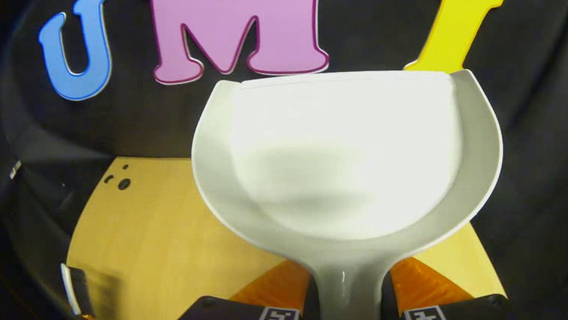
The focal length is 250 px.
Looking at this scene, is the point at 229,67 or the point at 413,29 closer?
the point at 413,29

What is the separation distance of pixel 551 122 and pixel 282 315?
531 millimetres

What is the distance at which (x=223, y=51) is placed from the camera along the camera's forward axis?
0.310 meters

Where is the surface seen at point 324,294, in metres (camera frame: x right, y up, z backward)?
(0.013, -0.068, -0.092)

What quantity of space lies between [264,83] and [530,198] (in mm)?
560

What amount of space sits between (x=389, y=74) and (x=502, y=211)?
501 mm

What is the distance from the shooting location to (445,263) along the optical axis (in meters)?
0.365

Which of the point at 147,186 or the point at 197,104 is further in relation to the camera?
the point at 147,186

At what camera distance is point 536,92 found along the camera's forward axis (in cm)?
23.8

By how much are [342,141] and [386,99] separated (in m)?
0.049

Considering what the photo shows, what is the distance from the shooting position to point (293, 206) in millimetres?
159

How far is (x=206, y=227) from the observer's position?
1.520 ft

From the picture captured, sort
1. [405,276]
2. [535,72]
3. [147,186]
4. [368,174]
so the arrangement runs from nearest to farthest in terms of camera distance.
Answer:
[405,276] < [368,174] < [535,72] < [147,186]

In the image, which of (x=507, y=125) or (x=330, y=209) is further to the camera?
(x=507, y=125)

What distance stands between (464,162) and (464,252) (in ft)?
1.380

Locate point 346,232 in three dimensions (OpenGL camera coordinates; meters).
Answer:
(0.036, -0.052, -0.141)

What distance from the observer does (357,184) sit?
15.1cm

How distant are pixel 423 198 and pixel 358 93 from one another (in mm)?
96

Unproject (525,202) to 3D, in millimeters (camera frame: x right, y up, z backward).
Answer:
(494, -122, -315)

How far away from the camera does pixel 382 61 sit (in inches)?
11.55

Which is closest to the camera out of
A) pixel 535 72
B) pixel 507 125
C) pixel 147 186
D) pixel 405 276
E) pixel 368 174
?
pixel 405 276

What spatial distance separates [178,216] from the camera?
486mm

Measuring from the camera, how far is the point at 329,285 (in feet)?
0.315
